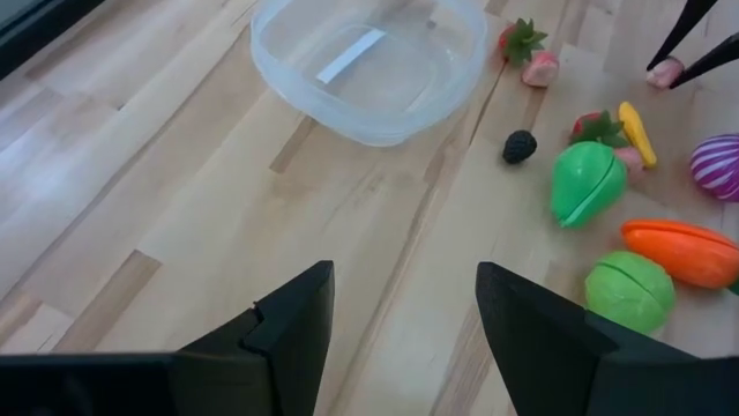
Suppose the photo fades out column by column, beginning on the left. Is the dark berry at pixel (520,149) gone before the middle of the picture? Answer: no
If I crop the image to keep only what lies right of the gripper, will the strawberry at pixel (520,41) still be in the crop? Answer: yes
If the dark berry were pushed sideways toward the image's nearest edge, would it go left or right? Answer: right
If the items were listed from top to bottom as they appear in the image, would the dark berry come before the strawberry at pixel (520,41)? Answer: no
Left or right: which direction should I push the strawberry at pixel (520,41) to widen its gap from the photo's centre line? Answer: right
